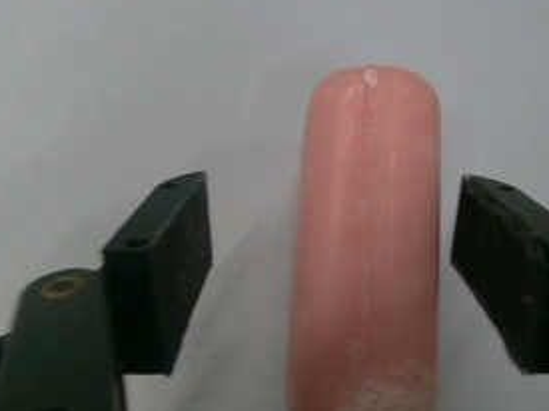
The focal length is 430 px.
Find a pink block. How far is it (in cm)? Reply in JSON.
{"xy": [362, 350], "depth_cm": 8.0}
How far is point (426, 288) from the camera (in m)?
0.084
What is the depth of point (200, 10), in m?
0.152
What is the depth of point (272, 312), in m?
0.132
